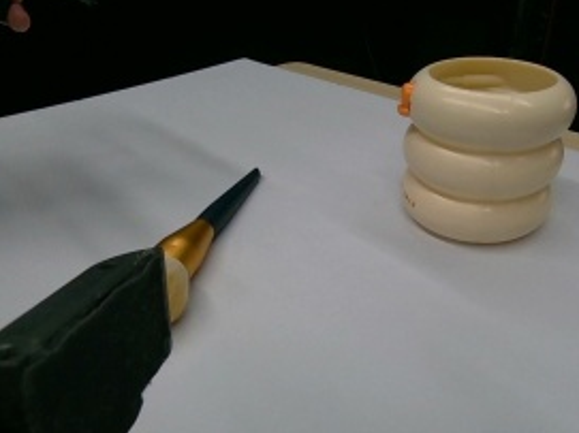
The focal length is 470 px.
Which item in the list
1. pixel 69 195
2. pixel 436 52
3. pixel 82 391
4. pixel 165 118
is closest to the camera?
pixel 82 391

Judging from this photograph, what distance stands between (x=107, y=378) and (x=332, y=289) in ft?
0.678

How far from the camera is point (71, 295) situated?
0.239ft

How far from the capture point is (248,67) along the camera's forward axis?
2.255 feet

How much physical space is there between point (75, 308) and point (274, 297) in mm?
206

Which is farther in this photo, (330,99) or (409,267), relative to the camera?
(330,99)

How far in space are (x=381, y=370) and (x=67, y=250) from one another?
0.750 ft

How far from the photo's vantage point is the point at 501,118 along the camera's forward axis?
0.792 ft

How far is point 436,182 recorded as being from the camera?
280 mm

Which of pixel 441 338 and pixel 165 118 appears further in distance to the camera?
pixel 165 118

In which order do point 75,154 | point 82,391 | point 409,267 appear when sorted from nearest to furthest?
point 82,391
point 409,267
point 75,154

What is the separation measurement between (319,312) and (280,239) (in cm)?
7.6

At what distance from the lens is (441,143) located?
27.0cm

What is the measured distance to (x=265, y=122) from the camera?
0.498 metres

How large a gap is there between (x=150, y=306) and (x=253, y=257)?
0.224 meters

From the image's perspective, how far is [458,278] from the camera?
0.266m

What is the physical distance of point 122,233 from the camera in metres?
0.343

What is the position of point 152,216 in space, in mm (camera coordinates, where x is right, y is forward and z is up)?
(-99, 358, 0)

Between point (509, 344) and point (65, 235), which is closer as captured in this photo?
point (509, 344)

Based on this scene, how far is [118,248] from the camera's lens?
0.328 meters

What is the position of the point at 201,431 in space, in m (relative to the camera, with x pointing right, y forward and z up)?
(-0.037, 0.203, -0.093)

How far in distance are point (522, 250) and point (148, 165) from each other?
0.320 metres

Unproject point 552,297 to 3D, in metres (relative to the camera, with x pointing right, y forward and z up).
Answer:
(0.148, 0.243, -0.046)
